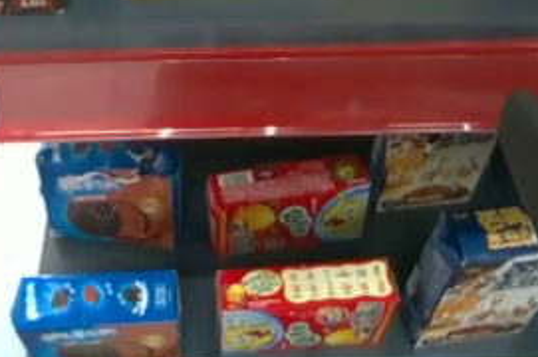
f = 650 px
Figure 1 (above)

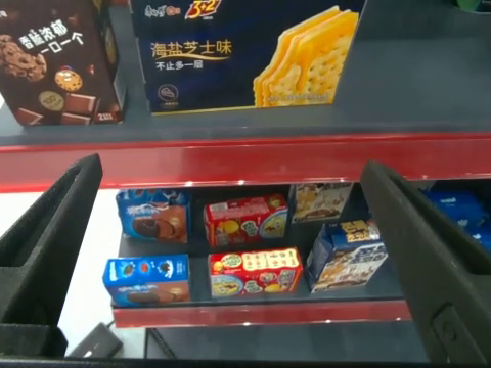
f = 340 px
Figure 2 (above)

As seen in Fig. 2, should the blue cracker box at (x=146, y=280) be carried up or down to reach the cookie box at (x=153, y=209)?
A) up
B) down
A
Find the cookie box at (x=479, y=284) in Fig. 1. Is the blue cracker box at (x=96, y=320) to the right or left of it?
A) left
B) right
A
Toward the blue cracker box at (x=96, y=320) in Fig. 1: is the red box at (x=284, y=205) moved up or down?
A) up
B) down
B
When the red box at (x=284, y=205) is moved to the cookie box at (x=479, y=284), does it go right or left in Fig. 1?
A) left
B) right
B
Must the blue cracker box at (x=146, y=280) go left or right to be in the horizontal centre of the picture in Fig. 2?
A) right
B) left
A
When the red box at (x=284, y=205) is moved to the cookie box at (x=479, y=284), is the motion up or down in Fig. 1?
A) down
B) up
A
